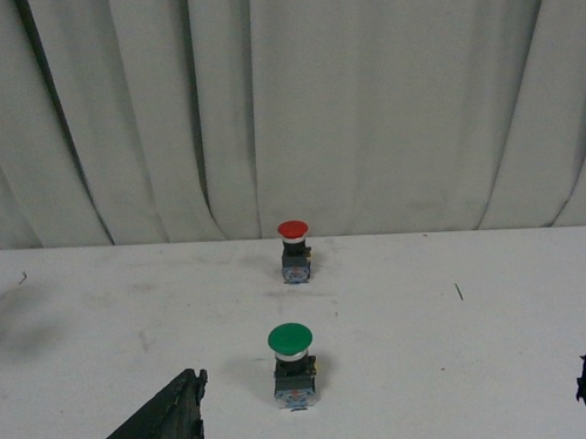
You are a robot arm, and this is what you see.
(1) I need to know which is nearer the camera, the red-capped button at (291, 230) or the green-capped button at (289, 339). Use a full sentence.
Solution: Weighing the red-capped button at (291, 230) against the green-capped button at (289, 339) for camera distance, the nearer is the green-capped button.
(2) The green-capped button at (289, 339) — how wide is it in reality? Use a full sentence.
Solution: A gripper closing on the green-capped button at (289, 339) needs an opening of about 37 mm.
